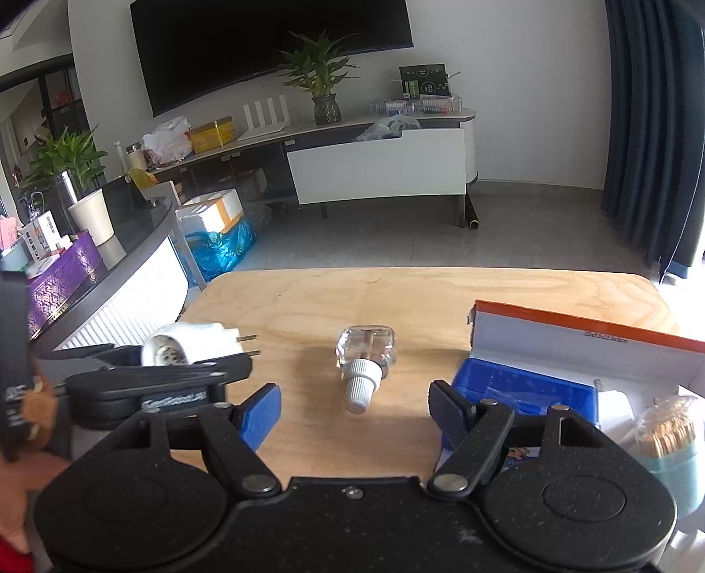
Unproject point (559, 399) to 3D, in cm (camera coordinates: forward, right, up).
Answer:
(14.1, 10.6, -4.7)

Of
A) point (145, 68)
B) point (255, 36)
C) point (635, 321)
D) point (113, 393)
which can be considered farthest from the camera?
point (145, 68)

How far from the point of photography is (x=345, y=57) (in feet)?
3.524

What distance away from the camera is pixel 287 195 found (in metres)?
1.333

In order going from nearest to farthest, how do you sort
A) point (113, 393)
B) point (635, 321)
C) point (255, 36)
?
point (113, 393) → point (635, 321) → point (255, 36)

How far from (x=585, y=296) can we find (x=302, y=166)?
99.0 centimetres

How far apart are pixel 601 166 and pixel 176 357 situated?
5.677ft

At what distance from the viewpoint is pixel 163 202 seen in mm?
636

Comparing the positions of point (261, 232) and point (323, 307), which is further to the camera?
point (261, 232)

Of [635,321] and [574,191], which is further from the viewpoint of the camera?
[574,191]

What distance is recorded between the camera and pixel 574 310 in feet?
0.876

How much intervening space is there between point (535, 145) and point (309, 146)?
993 millimetres

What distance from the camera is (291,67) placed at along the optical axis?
101.3 centimetres

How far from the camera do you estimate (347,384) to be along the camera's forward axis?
22.6 centimetres

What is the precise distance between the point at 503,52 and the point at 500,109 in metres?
0.268

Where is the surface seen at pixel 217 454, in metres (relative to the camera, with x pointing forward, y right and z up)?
(0.065, -0.031, -0.033)

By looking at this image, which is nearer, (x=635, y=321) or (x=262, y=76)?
(x=635, y=321)

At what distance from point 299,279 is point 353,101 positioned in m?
1.208

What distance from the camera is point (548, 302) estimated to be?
0.282m

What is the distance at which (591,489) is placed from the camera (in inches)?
1.75

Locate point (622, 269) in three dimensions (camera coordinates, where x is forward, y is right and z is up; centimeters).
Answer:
(85.1, 93.1, 13.5)

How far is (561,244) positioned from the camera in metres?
1.016

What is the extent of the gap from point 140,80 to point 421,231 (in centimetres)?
176.6
